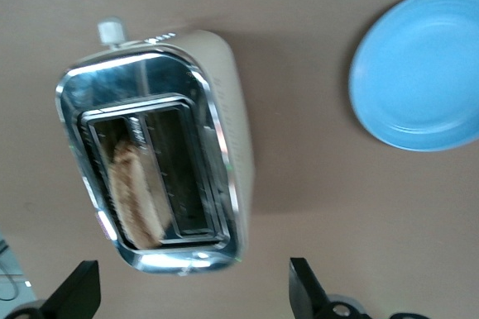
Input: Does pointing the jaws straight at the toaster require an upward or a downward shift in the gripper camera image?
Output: up
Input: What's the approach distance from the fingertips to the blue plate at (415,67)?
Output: 24.4 cm
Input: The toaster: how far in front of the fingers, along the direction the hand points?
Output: 12.6 cm
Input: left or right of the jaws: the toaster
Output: left
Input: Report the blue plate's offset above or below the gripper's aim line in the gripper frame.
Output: up by 13.8 cm
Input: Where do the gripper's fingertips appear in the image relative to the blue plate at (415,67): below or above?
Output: below
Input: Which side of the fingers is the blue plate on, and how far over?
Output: right by 25.7 cm
